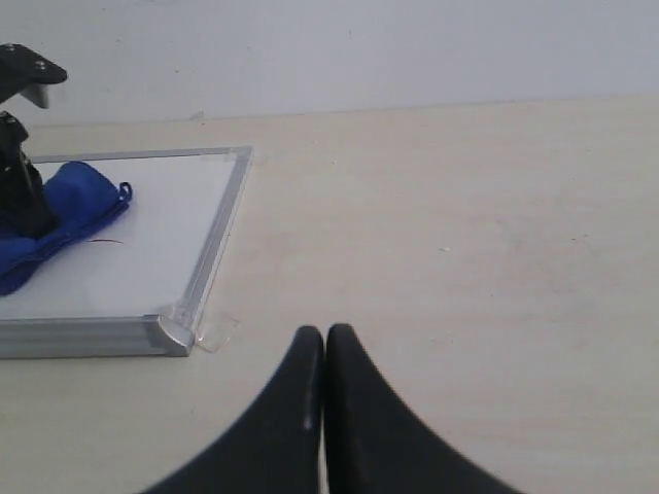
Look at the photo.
[request] For this image, determine the depth of point (511, 133). A rough figure will do. Reply in plain English.
[reply] The camera is separated from point (511, 133) by 50cm.
[request] Is point (321, 261) nearer to the camera than point (483, 105), or the other way round? Reply in plain English.
[reply] Of point (483, 105) and point (321, 261), the lower depth value goes to point (321, 261).
[request] Tell me the distance between the camera and point (220, 213). A rough figure will do. Reply in plain English.
[reply] The camera is separated from point (220, 213) by 43cm.
[request] What is the distance between the camera and point (73, 334)? A rough figure will do. Reply in plain English.
[reply] Seen from the camera, point (73, 334) lies at a depth of 32cm.
[request] Determine whether point (451, 205) or point (354, 277) is closer to the camera. Reply in plain English.
[reply] Looking at point (451, 205) and point (354, 277), the camera sits closer to point (354, 277).
